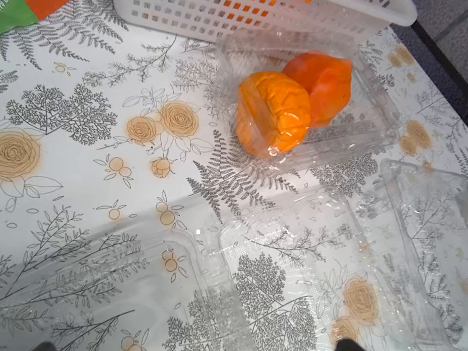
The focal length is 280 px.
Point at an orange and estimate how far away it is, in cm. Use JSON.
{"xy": [321, 71], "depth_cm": 27.1}
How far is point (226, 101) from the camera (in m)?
0.312
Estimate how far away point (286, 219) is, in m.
0.277
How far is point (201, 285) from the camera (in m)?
0.225
